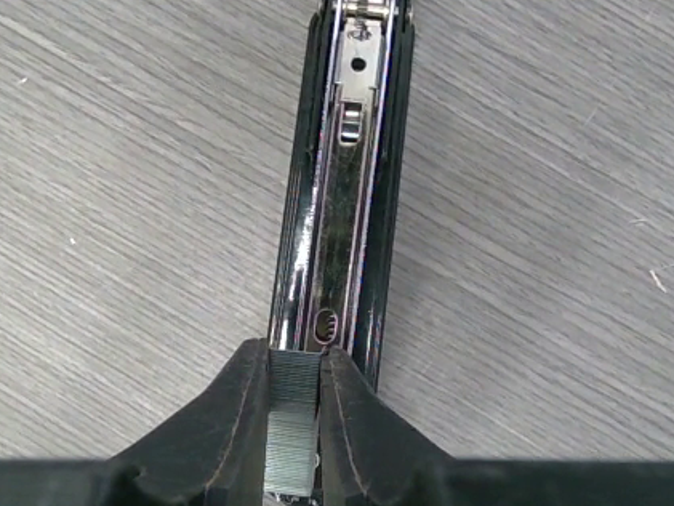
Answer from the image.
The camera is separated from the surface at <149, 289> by 19.7cm.
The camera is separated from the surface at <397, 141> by 17.2cm.
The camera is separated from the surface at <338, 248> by 16.3cm.
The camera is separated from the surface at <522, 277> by 19.7cm.
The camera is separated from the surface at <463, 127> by 19.7cm.
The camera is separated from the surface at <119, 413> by 19.8cm.
